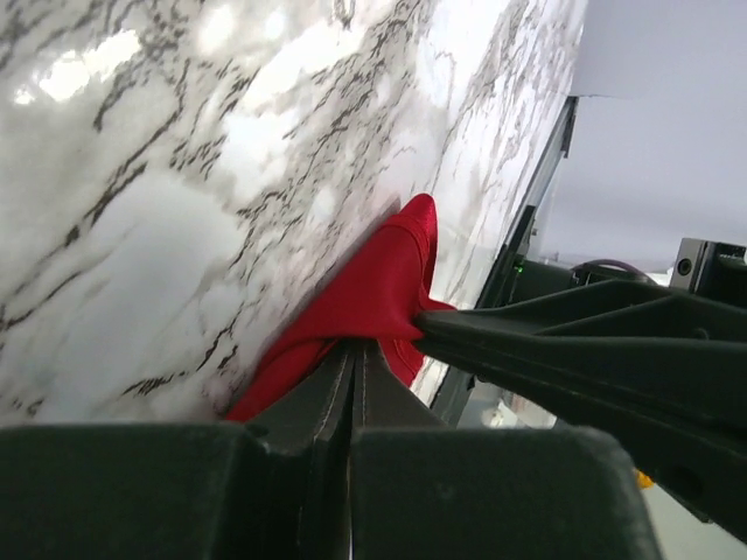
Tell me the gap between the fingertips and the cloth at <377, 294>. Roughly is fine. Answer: Around 0.02 meters.
